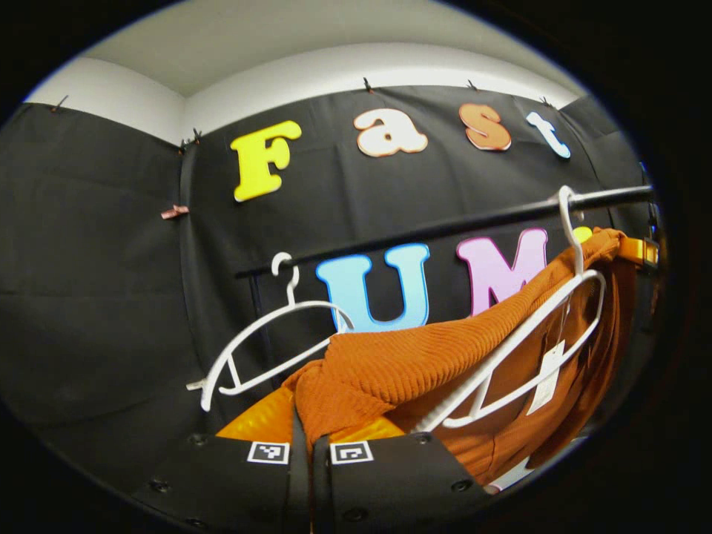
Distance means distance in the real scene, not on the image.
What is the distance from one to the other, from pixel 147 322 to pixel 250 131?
0.937 metres

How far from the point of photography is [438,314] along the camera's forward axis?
630 millimetres

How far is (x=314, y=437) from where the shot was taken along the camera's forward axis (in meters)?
0.073

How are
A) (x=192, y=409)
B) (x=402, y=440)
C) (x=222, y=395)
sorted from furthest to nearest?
(x=222, y=395)
(x=192, y=409)
(x=402, y=440)

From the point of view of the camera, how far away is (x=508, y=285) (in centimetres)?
60.6

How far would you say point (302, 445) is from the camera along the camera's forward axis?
0.068m

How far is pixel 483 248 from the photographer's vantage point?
0.618 m

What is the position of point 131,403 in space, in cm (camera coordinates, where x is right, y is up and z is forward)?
(-63.9, -48.2, 34.4)

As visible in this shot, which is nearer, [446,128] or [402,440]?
[402,440]

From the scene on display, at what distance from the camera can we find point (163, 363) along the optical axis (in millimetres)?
529

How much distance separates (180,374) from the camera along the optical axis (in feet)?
1.884

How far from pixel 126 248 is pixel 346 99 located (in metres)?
1.032

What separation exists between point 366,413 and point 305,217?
26.30 inches

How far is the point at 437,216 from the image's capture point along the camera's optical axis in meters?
0.645

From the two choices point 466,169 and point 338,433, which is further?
point 466,169

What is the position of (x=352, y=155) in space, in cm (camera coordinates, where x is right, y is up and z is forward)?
(0.5, 40.7, 69.1)

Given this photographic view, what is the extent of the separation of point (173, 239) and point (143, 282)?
25.8 cm

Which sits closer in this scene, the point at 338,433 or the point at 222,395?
the point at 338,433

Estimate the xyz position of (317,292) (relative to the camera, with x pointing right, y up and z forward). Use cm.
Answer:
(-11.1, -8.4, 67.5)

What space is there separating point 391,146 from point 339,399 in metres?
0.787

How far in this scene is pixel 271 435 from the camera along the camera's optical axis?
0.070m

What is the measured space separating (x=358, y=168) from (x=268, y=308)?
57.1 cm

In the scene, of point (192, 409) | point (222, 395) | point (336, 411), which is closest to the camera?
point (336, 411)
